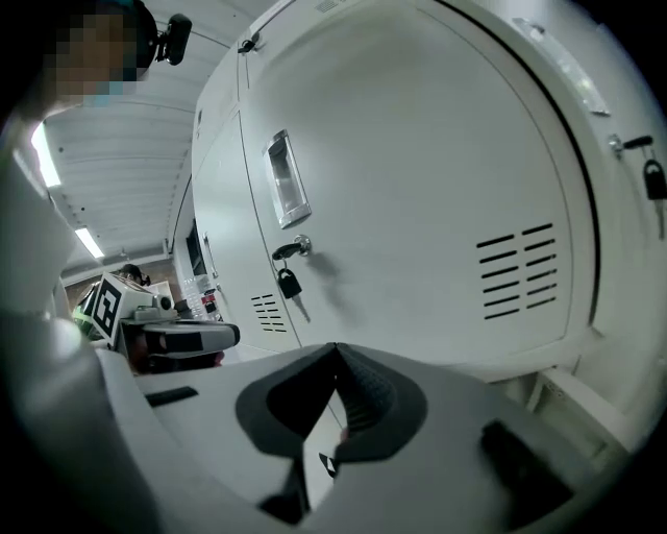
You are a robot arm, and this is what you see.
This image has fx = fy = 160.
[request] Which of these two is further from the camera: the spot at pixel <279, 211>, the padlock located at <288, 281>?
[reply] Farther: the spot at pixel <279, 211>
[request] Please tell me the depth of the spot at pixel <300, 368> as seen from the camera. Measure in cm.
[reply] I'd say 6.9 cm.
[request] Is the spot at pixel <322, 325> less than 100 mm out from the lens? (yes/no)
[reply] No
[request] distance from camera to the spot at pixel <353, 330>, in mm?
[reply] It's about 145 mm away.
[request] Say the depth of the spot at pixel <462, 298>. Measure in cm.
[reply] The spot at pixel <462, 298> sits about 9.6 cm away.
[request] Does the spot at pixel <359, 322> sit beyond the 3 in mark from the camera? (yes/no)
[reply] Yes
